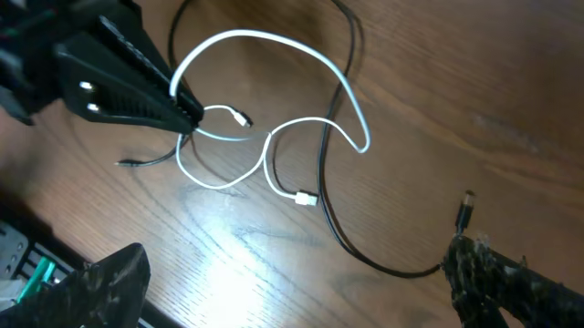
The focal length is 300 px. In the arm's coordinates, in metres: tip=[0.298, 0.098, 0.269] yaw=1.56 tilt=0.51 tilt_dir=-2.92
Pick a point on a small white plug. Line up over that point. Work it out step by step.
Small white plug: pixel (305, 199)
Where the gripper would land: (317, 204)
Gap right in the picture ≈ -0.015 m
Gap up in the picture ≈ 0.006 m
Picture right, in the arm's axes = (cos(yaw), sin(yaw)) = (cos(1.56), sin(1.56)) = (0.011, 1.000)
Picture up, in the arm's axes = (-sin(yaw), cos(yaw)) = (-1.000, 0.011)
Move = gap right × picture right + gap up × picture up = -0.015 × (0.011, 1.000) + 0.006 × (-1.000, 0.011) = (-0.006, -0.015) m
Target = tip + move = (0.298, 0.098) + (-0.006, -0.015) = (0.292, 0.083) m
Distance to move = √((-0.006)² + (-0.015)²) = 0.016 m
Lined up to begin with (within 0.02 m)? 0.016 < 0.02, so yes
